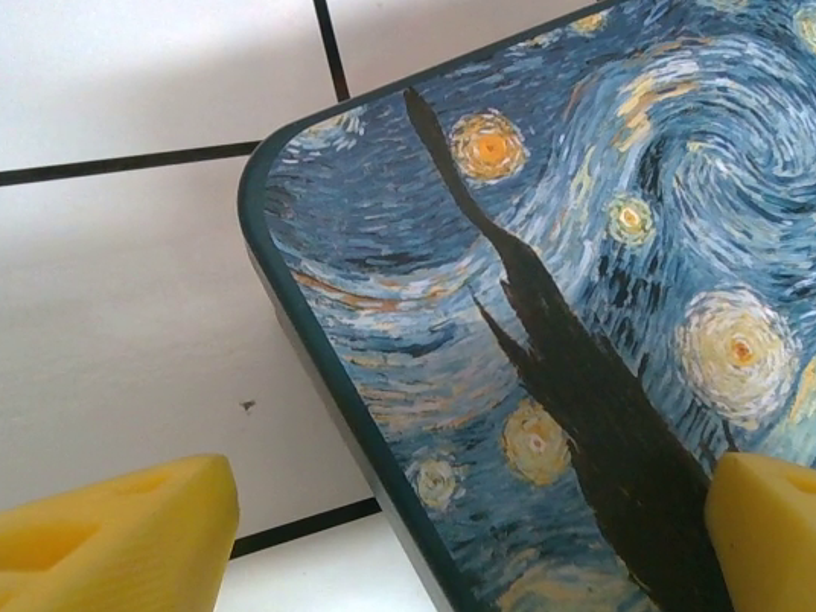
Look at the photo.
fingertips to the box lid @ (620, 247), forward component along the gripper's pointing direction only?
Approx. 2.2 cm.
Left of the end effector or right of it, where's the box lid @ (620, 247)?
Right.
